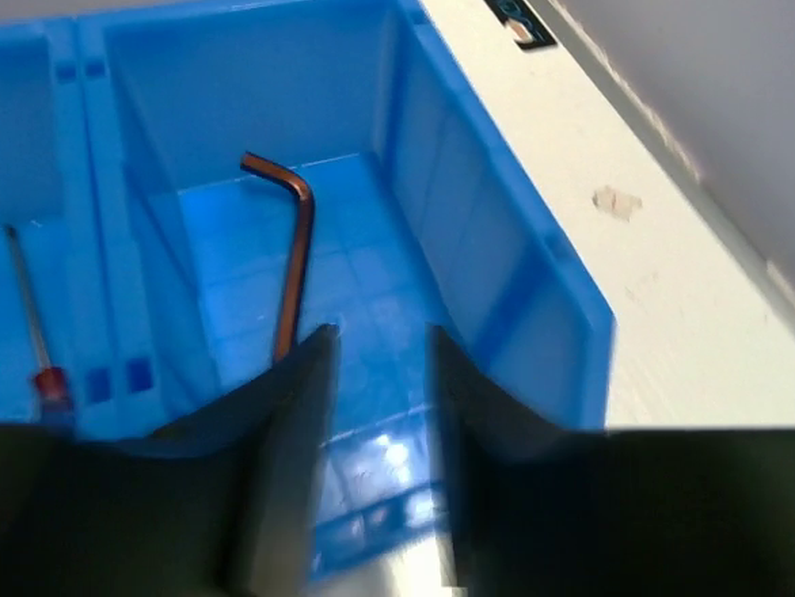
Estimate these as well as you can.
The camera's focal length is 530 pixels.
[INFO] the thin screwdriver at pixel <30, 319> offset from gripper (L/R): Left: 18.1 cm
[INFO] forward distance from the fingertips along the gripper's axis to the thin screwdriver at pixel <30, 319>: 6.8 cm
